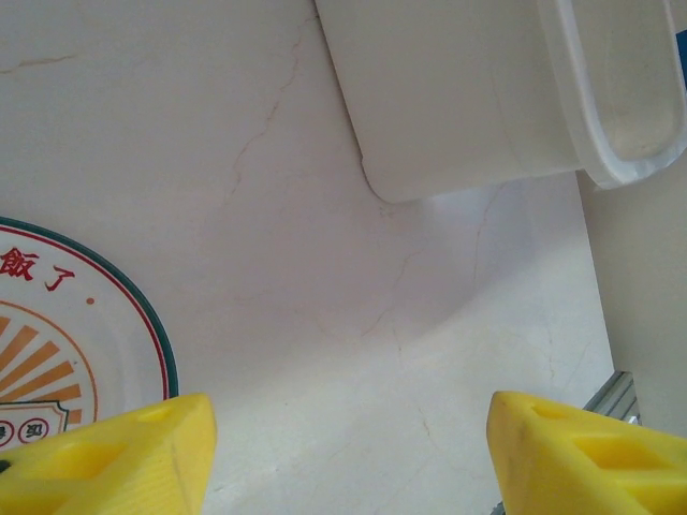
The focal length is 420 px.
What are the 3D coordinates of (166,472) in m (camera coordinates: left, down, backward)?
(0.030, 0.037, -0.072)

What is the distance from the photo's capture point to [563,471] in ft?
0.207

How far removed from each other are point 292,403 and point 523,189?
390mm

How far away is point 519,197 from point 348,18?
30.7cm

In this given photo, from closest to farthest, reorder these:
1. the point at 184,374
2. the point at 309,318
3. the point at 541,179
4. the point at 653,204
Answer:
the point at 184,374
the point at 309,318
the point at 541,179
the point at 653,204

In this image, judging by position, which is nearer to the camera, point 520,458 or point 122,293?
point 520,458

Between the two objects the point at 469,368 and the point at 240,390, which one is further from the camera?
the point at 469,368

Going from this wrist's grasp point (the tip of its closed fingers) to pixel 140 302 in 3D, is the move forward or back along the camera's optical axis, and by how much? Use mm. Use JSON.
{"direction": "forward", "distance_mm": 121}

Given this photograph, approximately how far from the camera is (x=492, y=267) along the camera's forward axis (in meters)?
0.455

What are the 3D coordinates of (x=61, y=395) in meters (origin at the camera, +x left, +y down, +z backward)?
(0.134, 0.066, -0.198)

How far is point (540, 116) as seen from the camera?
0.225 metres

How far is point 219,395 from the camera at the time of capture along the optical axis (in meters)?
0.252

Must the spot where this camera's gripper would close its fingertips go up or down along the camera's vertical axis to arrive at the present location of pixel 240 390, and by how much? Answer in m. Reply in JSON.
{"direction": "down", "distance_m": 0.048}

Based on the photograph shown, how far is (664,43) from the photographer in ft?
1.101

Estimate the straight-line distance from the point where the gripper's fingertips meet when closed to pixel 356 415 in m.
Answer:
0.239

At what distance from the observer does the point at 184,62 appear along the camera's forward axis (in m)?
0.260

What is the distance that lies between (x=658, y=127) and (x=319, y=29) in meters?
0.287

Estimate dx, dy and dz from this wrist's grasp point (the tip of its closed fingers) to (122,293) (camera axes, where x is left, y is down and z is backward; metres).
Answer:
(0.113, -0.016, -0.118)

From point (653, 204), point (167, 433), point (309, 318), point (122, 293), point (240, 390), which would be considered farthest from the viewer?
point (653, 204)

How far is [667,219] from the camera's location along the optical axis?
60.8 cm

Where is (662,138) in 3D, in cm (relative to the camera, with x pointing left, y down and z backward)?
(-25.6, -9.5, -33.5)

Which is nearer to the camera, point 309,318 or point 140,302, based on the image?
point 140,302

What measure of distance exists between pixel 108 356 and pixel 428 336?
257 millimetres

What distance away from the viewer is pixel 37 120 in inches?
8.21

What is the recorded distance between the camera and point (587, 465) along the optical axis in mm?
61

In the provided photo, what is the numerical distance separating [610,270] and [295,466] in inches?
24.35

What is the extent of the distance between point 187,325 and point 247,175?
10.4 centimetres
